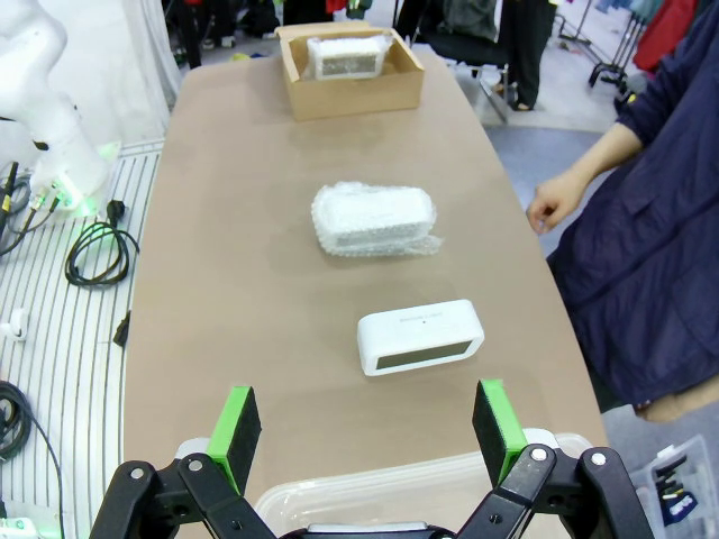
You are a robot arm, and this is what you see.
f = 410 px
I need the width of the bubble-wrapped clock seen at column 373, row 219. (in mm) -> 98
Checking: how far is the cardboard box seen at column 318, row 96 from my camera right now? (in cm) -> 67.1
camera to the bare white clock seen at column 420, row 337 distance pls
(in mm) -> 423
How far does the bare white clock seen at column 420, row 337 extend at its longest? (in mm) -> 136
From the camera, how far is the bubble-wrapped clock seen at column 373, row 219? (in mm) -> 496
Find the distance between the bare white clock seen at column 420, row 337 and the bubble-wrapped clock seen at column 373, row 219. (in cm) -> 16.0
